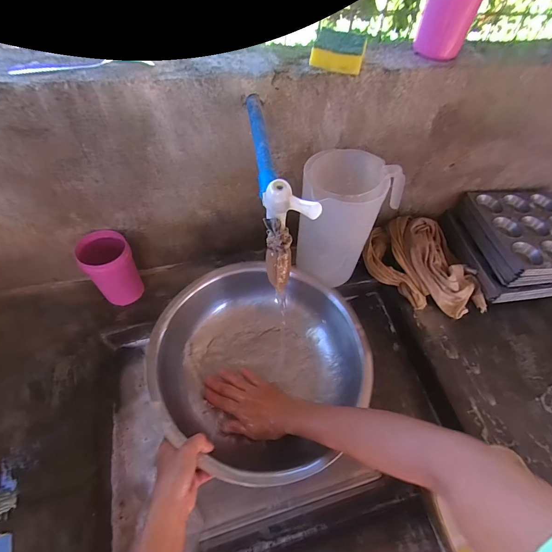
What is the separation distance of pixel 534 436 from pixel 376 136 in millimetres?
618

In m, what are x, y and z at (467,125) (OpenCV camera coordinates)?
(0.377, -0.294, 0.635)

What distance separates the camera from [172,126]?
504 mm

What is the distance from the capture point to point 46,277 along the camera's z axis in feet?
2.31

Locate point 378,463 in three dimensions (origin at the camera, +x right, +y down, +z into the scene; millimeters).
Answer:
(120, 219, 367)

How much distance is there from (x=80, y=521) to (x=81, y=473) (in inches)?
2.52

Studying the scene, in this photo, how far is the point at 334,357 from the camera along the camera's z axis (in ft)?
1.84

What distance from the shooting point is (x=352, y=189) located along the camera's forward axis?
65.6 centimetres

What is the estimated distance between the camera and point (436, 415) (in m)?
0.64

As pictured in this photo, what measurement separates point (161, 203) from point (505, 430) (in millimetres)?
759

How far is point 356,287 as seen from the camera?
76.5 centimetres

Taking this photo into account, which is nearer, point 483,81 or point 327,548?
point 327,548

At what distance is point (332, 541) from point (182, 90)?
69.3 cm

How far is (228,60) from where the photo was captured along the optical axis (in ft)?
1.60

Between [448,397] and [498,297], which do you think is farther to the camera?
[498,297]

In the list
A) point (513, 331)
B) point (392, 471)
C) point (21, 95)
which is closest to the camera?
point (392, 471)

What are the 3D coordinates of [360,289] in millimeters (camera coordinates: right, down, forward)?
(201, 32, 766)

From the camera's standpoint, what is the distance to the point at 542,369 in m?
0.65

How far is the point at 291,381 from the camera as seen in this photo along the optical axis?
56.4 centimetres

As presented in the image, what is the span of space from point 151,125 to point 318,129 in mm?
270

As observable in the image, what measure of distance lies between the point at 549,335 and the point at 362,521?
57.1cm

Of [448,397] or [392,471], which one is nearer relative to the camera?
[392,471]

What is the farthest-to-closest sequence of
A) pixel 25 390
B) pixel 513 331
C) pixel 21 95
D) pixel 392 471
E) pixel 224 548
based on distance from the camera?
pixel 513 331 → pixel 25 390 → pixel 224 548 → pixel 21 95 → pixel 392 471
